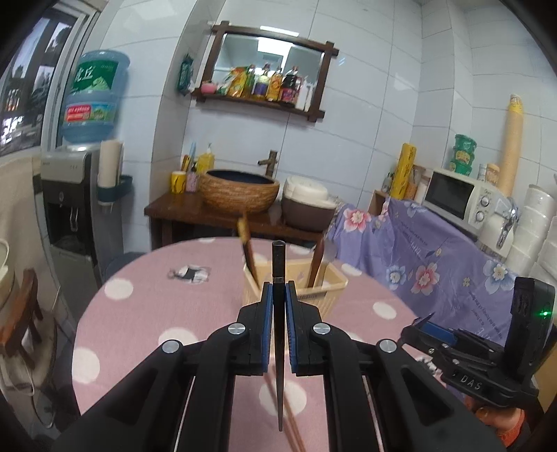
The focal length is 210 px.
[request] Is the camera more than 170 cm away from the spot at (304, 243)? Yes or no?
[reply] no
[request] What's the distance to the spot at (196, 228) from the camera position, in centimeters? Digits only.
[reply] 101.5
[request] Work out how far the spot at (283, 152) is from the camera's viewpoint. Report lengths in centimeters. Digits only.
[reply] 119.8
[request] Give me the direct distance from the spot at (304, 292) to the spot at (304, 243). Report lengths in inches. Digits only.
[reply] 27.6
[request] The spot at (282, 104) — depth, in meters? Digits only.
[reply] 0.992
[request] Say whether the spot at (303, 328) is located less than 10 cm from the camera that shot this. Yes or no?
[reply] yes
